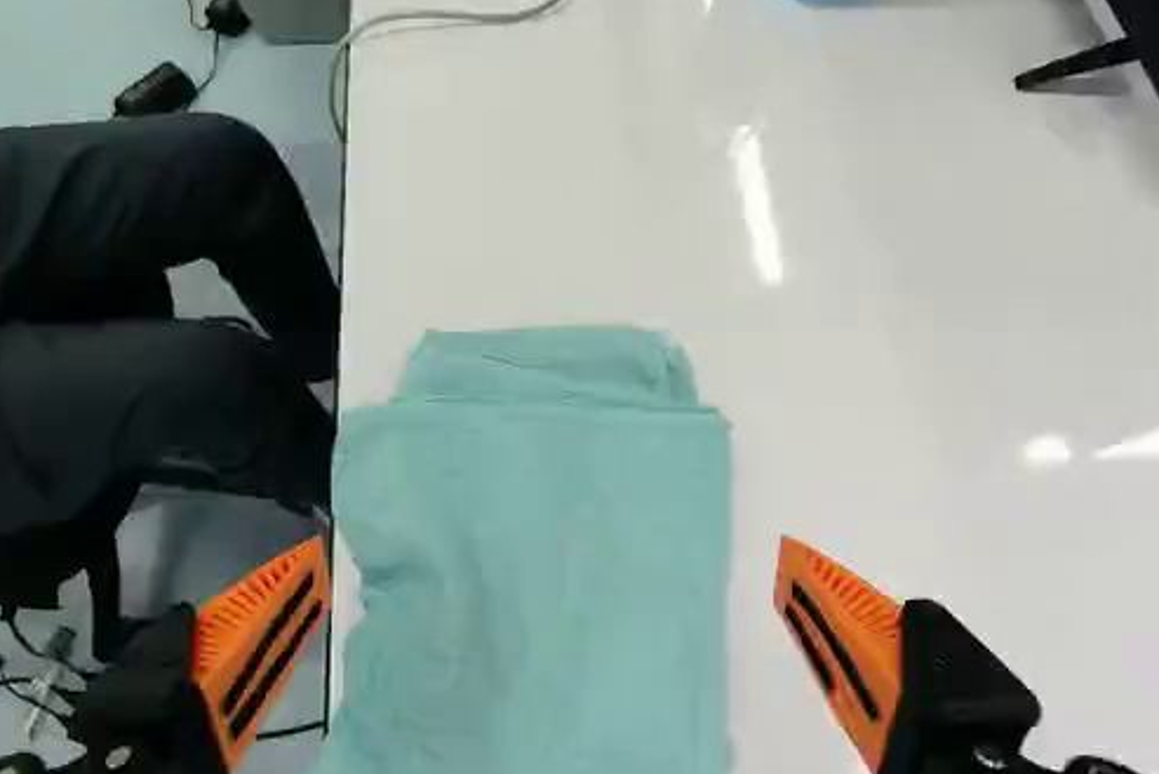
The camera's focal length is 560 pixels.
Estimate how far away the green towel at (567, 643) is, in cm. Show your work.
Real span: about 17.1 cm
Edge pixels: (353, 626), (727, 657)
Span in pixels = sqrt((727 - 353)^2 + (657 - 626)^2) = 375 px
Distance from the camera = focal length * real span / span in pixels = 560 * 17.1 / 375 = 25.5 cm
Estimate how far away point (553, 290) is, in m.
0.33
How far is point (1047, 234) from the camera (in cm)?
33.1
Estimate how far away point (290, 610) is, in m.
0.16
